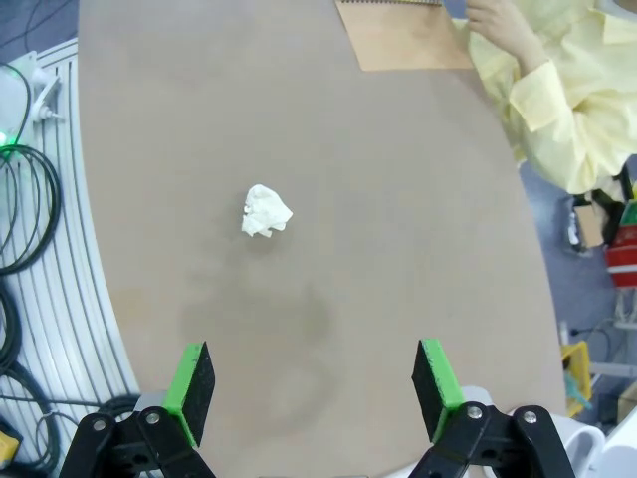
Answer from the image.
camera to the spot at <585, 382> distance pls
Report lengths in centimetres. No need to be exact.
Approx. 138 cm.
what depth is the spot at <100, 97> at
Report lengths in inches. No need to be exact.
Approx. 15 in.
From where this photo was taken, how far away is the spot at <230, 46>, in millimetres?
Approx. 420 mm.
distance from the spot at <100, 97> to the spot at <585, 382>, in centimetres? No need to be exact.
Approx. 210 cm.
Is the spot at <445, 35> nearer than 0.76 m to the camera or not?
Yes.
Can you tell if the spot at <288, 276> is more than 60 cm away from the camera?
No.
